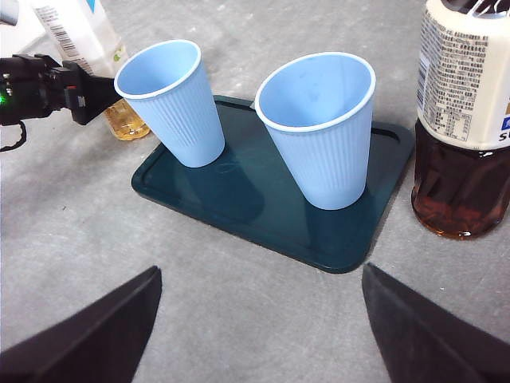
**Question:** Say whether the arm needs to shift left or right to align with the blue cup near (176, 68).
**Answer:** Going by the photo, left.

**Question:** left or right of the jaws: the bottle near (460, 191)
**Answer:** Should be right.

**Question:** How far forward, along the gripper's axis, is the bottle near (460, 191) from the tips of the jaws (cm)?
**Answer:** The bottle near (460, 191) is 11.0 cm ahead.

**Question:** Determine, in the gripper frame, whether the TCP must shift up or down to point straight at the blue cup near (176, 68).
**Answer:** You'd move up.

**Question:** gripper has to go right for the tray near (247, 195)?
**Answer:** no

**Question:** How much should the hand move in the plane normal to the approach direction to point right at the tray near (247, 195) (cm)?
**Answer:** It's 1.4 cm left and 5.7 cm down in the gripper's frame.

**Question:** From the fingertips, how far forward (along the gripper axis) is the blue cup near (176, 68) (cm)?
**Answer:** Around 26.9 cm to go.

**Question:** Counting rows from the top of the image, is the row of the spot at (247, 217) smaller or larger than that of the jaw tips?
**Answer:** The row number is smaller for the spot at (247, 217).

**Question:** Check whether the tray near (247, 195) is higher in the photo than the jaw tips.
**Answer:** Yes.

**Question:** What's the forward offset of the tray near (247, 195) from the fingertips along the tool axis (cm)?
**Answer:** Around 21.7 cm to go.

